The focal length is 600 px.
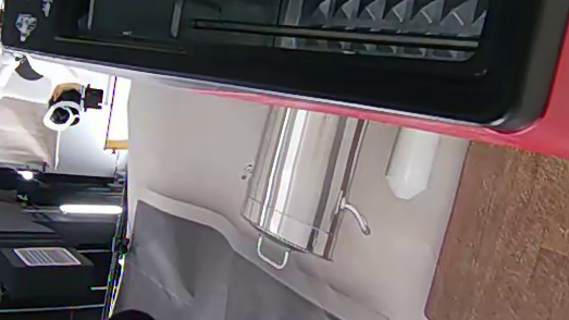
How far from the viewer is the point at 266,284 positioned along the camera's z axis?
0.760 meters

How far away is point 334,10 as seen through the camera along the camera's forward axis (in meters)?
0.418

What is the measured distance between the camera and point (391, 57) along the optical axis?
0.200m

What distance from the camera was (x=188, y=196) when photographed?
35.97 inches

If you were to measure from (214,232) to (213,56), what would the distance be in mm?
622

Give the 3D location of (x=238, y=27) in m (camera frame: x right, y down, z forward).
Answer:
(-0.030, -0.084, 0.386)

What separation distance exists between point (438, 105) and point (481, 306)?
0.413 m

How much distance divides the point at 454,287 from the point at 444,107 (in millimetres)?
422

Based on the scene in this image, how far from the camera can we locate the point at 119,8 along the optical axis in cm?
34.2

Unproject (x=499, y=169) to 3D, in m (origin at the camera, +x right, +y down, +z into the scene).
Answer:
(0.195, 0.009, 0.547)

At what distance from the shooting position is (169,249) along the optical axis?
0.943 meters

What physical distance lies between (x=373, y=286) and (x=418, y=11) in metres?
0.339

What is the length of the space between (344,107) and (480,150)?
0.388 meters

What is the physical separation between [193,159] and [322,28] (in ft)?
1.746

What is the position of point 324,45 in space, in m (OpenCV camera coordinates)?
(0.027, -0.078, 0.417)

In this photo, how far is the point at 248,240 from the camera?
79.2 cm

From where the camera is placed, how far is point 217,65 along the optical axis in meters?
0.252

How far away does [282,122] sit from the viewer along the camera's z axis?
0.769m
